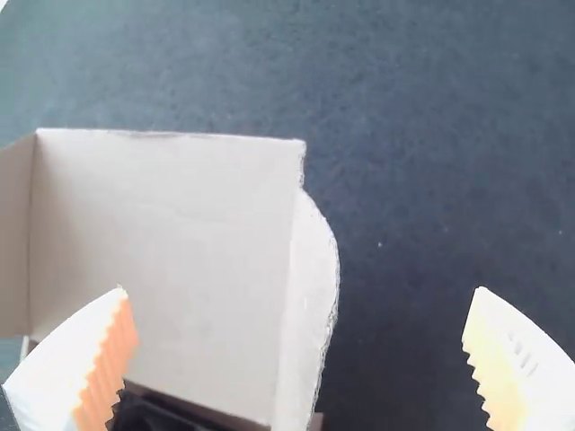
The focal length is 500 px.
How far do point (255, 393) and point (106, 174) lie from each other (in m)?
0.129

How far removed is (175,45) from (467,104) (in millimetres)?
270

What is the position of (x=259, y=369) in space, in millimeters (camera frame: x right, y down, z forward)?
(-15, 62, 208)

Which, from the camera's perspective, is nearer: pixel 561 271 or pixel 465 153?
pixel 561 271

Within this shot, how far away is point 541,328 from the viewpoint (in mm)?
276

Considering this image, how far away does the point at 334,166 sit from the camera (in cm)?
34.7

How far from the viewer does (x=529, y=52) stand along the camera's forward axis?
1.121ft

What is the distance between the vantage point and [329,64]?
37.8 cm

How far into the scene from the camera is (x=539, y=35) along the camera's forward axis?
34.5 cm

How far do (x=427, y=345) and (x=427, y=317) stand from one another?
0.059 ft

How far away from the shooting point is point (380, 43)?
37.5cm

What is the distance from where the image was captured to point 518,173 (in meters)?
0.313

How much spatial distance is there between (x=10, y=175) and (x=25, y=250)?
0.046 meters

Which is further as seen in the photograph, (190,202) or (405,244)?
(405,244)

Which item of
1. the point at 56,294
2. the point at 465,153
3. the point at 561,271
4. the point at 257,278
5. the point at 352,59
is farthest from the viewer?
the point at 352,59

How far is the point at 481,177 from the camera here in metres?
0.319

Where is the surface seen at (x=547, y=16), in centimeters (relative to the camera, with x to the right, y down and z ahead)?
(22.9, -19.0, 35.0)

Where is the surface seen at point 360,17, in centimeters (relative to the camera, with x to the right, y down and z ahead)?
(5.7, -18.0, 38.9)

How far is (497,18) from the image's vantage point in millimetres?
359

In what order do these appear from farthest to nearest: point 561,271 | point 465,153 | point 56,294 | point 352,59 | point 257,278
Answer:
point 352,59 > point 465,153 > point 561,271 > point 56,294 > point 257,278

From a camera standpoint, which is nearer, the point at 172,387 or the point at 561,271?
the point at 172,387

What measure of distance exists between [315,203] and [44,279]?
18.9 centimetres

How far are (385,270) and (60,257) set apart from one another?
7.88 inches
